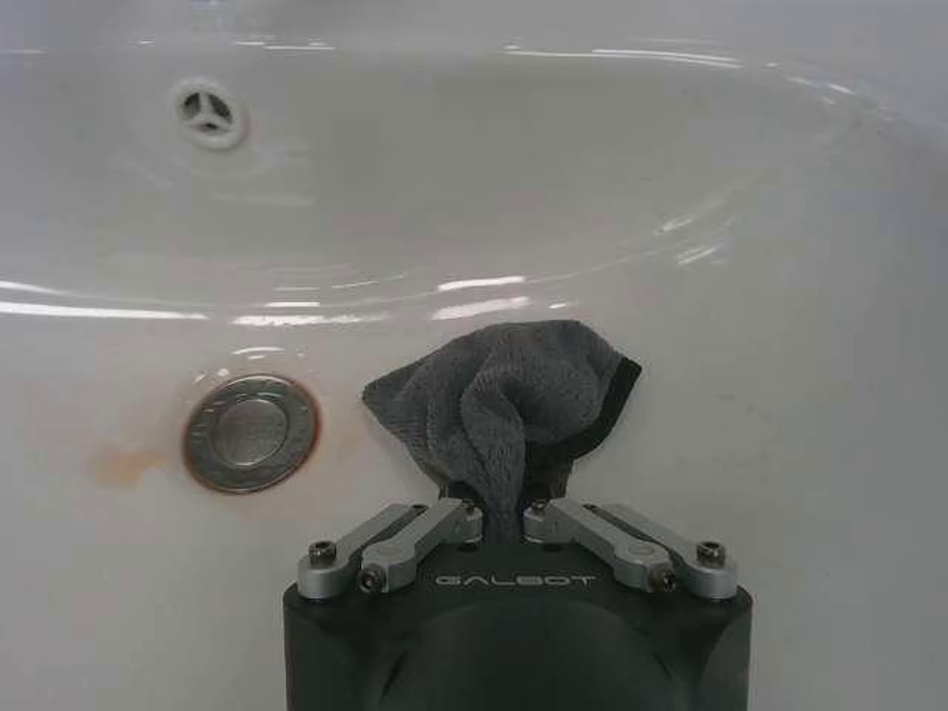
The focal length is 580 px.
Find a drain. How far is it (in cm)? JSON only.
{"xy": [252, 433], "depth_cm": 26.4}
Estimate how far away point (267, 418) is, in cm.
26.7
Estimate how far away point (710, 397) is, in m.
0.25
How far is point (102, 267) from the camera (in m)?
0.27
